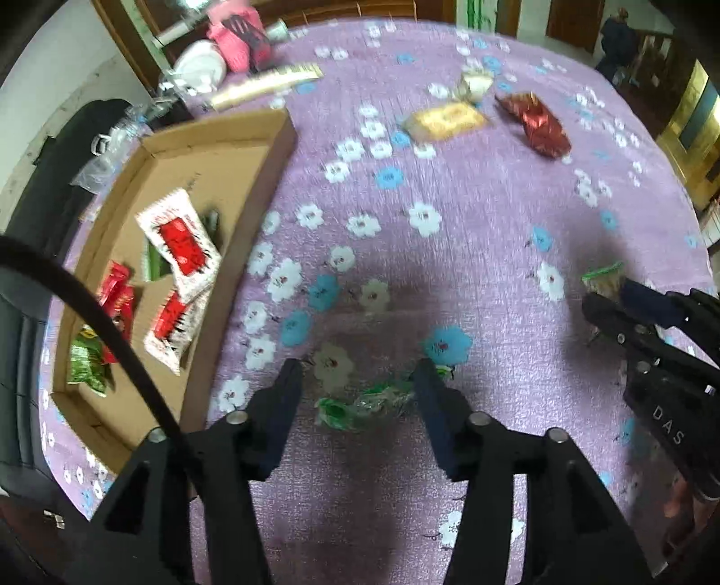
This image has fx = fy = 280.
The small green-wrapped candy at (365, 403) vs the cardboard box at (212, 149): is the first one nearer the camera? Answer yes or no. -> Yes
Tell me the distance between point (136, 168) and the cardboard box at (212, 149). Report lengths in centimeters. -> 10.5
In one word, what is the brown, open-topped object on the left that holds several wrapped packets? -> Box
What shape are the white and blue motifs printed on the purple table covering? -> Flower shapes
Depth-wise, which is further back, point (446, 108) or point (284, 320)? -> point (446, 108)
Order point (136, 168) and point (234, 294) by distance to the camera: which is closest? -> point (234, 294)
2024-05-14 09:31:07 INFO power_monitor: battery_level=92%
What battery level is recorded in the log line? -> 92%
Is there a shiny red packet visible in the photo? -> Yes, a shiny red packet is visible.
